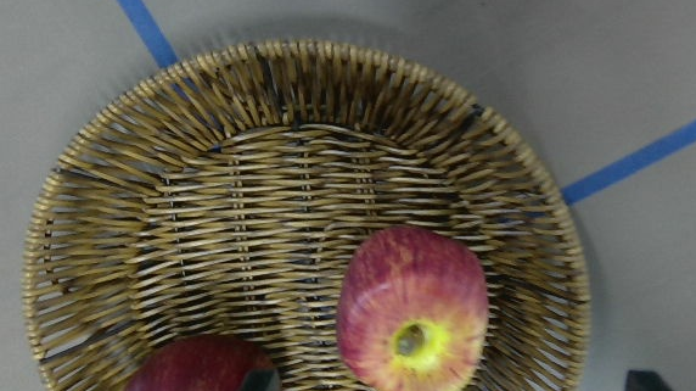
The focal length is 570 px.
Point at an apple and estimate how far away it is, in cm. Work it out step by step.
Location: (411, 317)
Endpoints: (338, 301), (485, 332)
Apparent size = √((485 − 338)² + (332 − 301)²) = 150 px
Real size ≈ 6.4 cm
Depth = focal length × real size / apparent size = 570 × 6.4 / 150 = 24.3 cm
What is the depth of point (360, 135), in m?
0.27
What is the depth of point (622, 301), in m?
0.31
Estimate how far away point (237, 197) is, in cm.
28.4
